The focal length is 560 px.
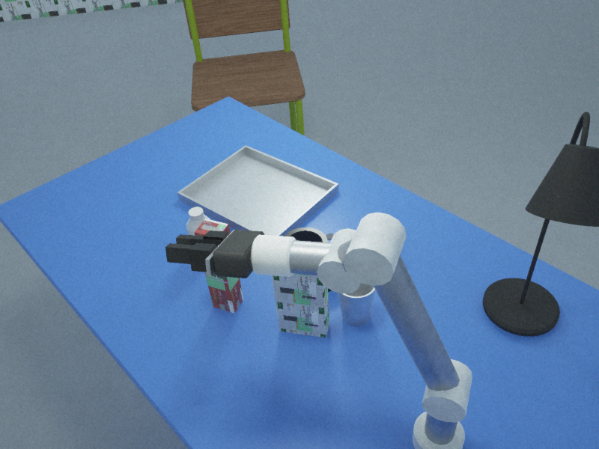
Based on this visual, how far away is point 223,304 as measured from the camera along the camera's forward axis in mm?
1080

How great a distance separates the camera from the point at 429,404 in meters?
0.749

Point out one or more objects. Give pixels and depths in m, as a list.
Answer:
- box (302,304): 0.977 m
- tray (258,193): 1.360 m

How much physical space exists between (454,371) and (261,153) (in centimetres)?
86.4

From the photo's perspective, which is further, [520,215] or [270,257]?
[520,215]

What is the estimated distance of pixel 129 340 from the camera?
3.452ft

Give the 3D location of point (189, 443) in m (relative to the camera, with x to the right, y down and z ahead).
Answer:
(-0.175, 0.350, 0.889)

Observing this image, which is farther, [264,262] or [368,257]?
[264,262]

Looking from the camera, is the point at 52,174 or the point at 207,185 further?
the point at 52,174

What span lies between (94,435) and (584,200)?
1.472 m

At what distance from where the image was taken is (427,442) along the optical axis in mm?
828

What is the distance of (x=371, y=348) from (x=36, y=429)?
3.833 feet

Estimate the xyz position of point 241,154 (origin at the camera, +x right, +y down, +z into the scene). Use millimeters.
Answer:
(-154, -186, 1477)

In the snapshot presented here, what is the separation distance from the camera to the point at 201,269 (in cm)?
74.4

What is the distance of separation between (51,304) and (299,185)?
1.162 metres

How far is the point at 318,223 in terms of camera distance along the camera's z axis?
4.158ft

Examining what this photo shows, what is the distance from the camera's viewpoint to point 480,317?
3.406ft

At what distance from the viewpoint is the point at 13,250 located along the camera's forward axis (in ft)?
7.352
